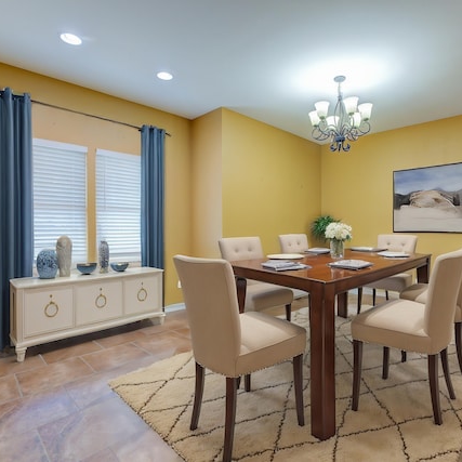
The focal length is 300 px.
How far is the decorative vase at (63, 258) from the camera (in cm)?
287.1
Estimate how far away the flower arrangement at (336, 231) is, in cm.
255.7
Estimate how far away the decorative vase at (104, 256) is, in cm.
314.5
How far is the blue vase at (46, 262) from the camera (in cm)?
272.3
